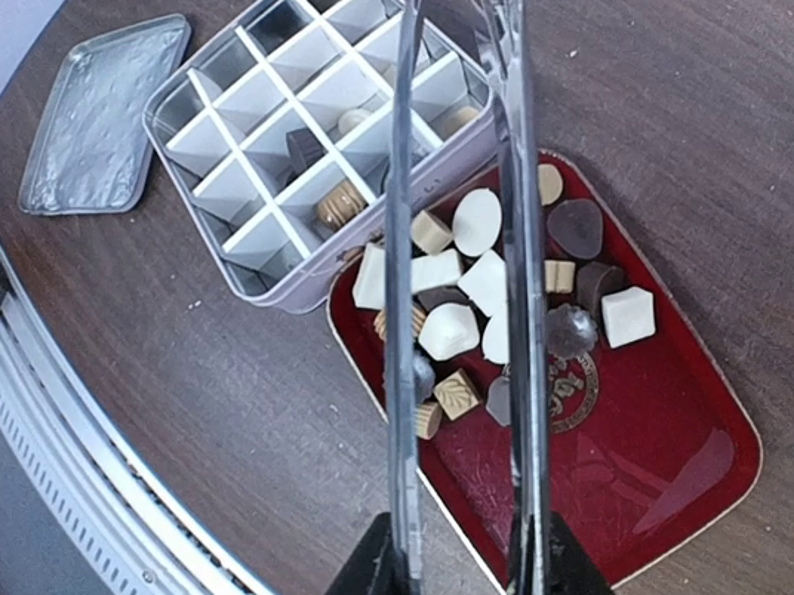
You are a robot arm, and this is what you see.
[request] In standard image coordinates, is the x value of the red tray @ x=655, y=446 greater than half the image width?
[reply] Yes
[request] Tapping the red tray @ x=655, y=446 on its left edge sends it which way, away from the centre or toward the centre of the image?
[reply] Away from the centre
